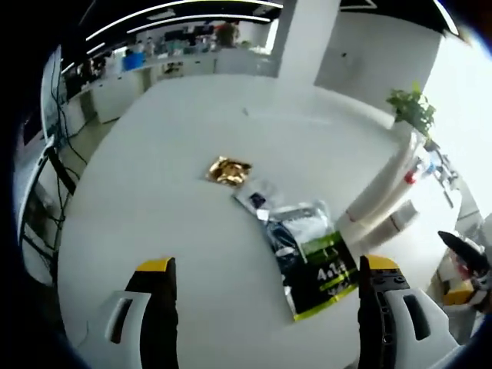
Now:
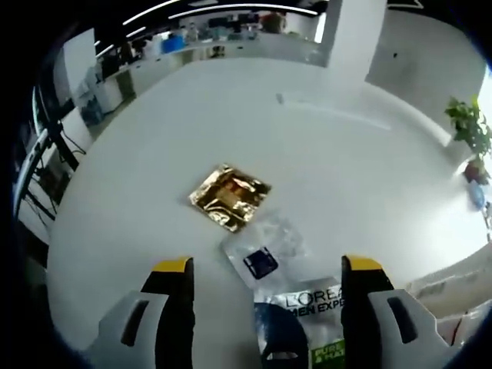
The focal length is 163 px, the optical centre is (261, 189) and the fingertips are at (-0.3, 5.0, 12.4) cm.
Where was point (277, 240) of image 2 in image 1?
[262, 189]
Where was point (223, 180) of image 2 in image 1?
[223, 164]
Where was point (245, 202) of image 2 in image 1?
[240, 173]
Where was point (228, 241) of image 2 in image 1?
[236, 192]
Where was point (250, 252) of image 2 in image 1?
[250, 195]
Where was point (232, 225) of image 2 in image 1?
[235, 185]
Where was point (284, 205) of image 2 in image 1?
[262, 173]
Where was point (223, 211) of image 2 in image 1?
[228, 179]
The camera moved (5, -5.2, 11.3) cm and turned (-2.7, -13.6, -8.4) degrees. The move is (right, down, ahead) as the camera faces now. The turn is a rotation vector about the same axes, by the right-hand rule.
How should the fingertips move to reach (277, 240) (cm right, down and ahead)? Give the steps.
Same point in image 1: (262, 189)
Lens distortion: small
With the camera's turn undone = (262, 189) rotated by (2.7, 13.6, 8.4) degrees = (302, 184)
Parallax in y = 184 - 240 = -56 px
Pixels from centre = 184 - 189 = -5 px
Depth = (focal length * move down - pixels from centre * move ahead) / parallax = (163 * (-5.2) - (-5) * 11.3) / (-56) = (-847.6 - (-56.5)) / (-56) = -791.1 / (-56) = 14.1 cm
Right of the camera ~ 1.4 cm
Down from the camera ~ 4.6 cm
From the fingertips = (right, down, depth) - fingertips = (1.4, 4.6, 14.1) - (-0.3, 5.0, 12.4) = (1.7, -0.4, 1.7) cm
Between the fingers? no
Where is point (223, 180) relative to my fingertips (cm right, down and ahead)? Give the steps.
Same point in image 1: (223, 164)
Lens distortion: small
With the camera's turn undone = (223, 164) rotated by (2.7, 13.6, 8.4) degrees = (267, 154)
Parallax in x = 267 - 223 = 44 px
Pixels from centre = 267 - 261 = 6 px
Depth = (focal length * move right - pixels from centre * move ahead) / parallax = (163 * 5 - 6 * 11.3) / 44 = (815 - 67.8) / 44 = 747.2 / 44 = 17.0 cm
Right of the camera = (x - centre x) * depth / focal length = (223 - 261) * 17.0 / 163 = -4.0 cm
Down from the camera = (y - centre y) * depth / focal length = (180 - 189) * 17.0 / 163 = -0.9 cm
From the fingertips = (right, down, depth) - fingertips = (-4.0, -0.9, 17.0) - (-0.3, 5.0, 12.4) = (-3.7, -5.9, 4.6) cm
Between the fingers? no
